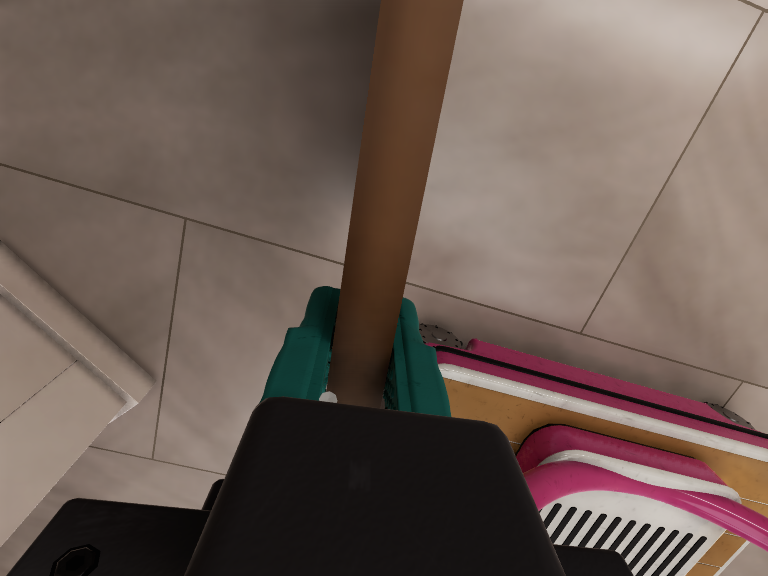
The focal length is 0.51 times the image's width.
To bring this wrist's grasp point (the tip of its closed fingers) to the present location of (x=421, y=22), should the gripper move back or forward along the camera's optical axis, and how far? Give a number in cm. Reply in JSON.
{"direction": "back", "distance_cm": 7.7}

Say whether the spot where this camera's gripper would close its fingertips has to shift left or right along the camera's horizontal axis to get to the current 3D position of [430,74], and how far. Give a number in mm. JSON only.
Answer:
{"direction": "right", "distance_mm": 20}

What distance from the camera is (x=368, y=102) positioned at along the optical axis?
97 mm

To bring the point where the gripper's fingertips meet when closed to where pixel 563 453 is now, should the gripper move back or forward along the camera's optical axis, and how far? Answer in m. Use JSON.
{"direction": "forward", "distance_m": 0.459}

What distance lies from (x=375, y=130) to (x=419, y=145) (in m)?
0.011

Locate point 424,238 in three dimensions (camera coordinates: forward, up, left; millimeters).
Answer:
(763, 93, -76)

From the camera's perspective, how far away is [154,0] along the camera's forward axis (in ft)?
2.007

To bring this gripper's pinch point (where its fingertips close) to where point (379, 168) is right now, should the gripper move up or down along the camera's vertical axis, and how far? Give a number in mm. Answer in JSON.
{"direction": "up", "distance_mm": 40}

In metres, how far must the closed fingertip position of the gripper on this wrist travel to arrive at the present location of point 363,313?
0.049

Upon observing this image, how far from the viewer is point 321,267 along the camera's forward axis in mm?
780

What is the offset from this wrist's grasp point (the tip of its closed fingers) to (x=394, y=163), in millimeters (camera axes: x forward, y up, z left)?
(-65, 41, -12)

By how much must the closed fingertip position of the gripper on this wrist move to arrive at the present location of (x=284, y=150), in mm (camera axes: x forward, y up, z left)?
(529, 245, 162)

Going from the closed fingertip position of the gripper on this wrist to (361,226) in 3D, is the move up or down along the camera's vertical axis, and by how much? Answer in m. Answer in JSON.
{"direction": "up", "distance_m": 0.026}

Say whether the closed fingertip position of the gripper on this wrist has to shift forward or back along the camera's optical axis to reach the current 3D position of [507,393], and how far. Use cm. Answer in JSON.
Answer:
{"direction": "forward", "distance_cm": 50.5}

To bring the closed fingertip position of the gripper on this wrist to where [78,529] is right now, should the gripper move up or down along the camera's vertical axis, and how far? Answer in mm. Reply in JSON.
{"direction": "down", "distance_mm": 21}

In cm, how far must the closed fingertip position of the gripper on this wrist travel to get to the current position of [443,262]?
62.9

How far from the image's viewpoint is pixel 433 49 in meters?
0.093

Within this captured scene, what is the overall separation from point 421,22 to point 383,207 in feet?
0.139

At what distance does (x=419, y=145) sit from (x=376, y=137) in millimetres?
11

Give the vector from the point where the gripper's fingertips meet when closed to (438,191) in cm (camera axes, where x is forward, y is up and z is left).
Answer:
(56.2, 18.3, -10.7)
